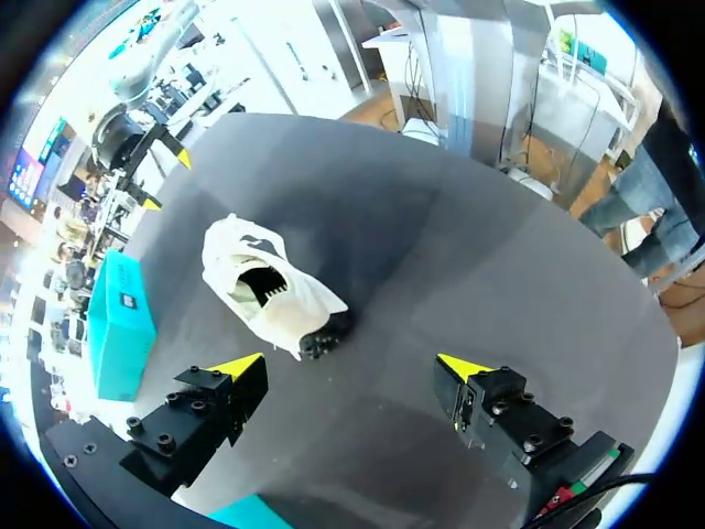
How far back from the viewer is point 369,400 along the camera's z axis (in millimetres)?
240

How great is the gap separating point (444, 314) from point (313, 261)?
0.188 metres

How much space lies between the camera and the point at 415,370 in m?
0.238

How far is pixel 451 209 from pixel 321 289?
0.667 feet

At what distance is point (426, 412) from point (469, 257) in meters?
0.192

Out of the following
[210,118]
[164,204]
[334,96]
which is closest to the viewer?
[164,204]

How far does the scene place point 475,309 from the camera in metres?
0.240

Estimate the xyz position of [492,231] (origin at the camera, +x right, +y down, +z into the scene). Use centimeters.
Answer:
(18.6, -5.0, 26.2)

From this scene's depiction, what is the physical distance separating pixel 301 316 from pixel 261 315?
39mm

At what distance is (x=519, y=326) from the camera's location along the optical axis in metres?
0.215

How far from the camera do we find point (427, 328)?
25.0 centimetres

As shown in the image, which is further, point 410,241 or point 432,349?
point 410,241

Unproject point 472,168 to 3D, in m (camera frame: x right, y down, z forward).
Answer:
(0.189, -0.158, 0.302)

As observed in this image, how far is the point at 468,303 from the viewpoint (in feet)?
0.803

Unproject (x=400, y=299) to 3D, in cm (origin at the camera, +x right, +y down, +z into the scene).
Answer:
(5.9, 3.5, 27.2)

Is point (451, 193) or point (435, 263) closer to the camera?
point (435, 263)

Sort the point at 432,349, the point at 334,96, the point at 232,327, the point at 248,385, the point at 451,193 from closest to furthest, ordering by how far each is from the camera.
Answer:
the point at 248,385 < the point at 432,349 < the point at 451,193 < the point at 232,327 < the point at 334,96

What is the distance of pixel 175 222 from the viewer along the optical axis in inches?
20.43

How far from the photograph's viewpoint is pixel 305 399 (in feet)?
0.857

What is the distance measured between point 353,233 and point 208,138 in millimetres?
805

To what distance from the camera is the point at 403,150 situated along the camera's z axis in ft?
1.151

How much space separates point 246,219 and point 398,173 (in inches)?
11.26

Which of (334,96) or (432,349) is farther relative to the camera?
(334,96)
